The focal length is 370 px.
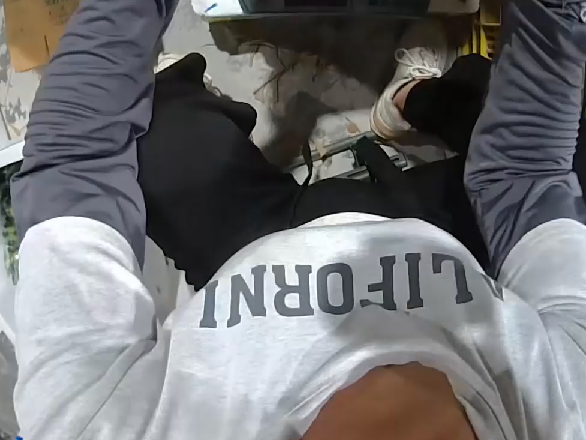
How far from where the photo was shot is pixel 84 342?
0.172 metres

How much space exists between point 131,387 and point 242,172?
0.782ft

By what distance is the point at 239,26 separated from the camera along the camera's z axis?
0.595m

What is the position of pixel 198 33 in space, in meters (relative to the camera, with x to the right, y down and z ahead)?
(-0.171, -0.342, 0.604)

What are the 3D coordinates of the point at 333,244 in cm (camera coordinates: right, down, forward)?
(2.8, 1.7, 25.9)

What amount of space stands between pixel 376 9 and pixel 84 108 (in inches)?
17.47

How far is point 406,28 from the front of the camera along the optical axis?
0.572 meters

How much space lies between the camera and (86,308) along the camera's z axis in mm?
182

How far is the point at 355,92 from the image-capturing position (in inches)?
25.88

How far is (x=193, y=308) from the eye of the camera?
224mm

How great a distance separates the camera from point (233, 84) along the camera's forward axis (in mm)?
650

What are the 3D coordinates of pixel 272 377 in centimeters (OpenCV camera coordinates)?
(-0.9, 8.6, 18.7)

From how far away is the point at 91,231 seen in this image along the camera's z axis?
0.686 ft

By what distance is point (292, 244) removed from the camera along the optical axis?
0.257 metres
